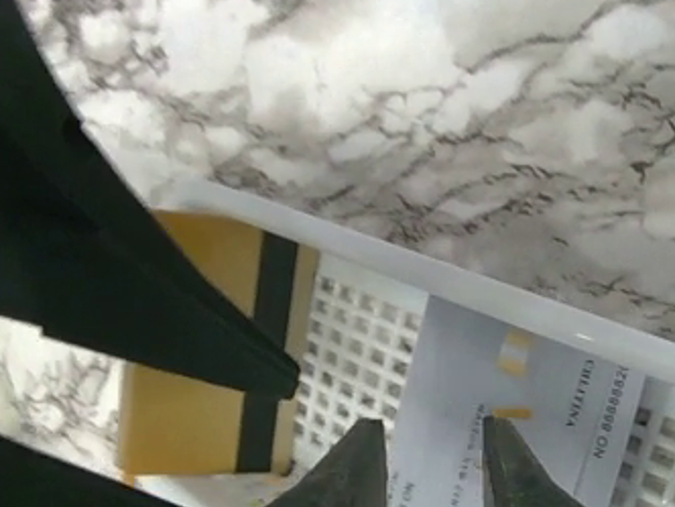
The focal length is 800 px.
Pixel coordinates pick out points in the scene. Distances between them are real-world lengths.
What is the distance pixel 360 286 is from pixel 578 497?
9.9cm

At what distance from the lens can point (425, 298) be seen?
243 millimetres

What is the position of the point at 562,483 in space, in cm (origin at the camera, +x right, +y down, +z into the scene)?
(5.9, 6.0, 20.0)

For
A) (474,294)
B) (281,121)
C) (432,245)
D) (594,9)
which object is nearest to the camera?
(474,294)

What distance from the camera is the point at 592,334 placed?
16.3 centimetres

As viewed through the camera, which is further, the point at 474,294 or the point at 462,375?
the point at 462,375

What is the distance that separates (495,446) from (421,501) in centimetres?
11.6

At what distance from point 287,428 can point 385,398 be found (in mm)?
45

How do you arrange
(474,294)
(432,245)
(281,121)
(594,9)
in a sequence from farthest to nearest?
(281,121) > (432,245) > (594,9) > (474,294)

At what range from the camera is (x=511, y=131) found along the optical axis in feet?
0.745

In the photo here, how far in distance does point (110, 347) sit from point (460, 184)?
4.22 inches

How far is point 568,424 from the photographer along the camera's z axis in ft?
0.650

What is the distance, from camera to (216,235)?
25.9 cm

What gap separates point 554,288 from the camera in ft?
0.708

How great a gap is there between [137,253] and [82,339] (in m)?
0.042

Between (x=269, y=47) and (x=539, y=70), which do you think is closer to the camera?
(x=539, y=70)

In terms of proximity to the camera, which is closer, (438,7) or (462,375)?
(462,375)

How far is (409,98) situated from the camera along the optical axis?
0.254 m

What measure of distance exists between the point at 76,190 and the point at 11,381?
299mm

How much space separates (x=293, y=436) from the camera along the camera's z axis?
0.922 ft

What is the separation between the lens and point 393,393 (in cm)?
25.2

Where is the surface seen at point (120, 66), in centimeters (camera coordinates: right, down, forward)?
(-9.0, -7.8, 36.4)

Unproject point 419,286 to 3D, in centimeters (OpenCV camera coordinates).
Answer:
(2.1, 0.8, 19.8)
